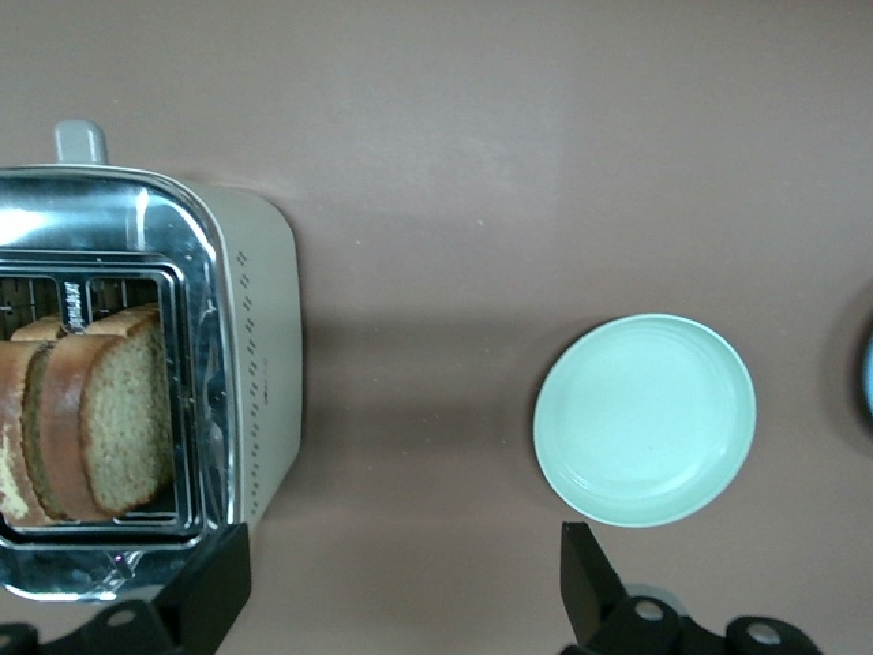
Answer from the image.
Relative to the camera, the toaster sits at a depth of 26.7cm.
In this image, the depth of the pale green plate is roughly 48.4cm.
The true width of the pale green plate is 19.9cm.
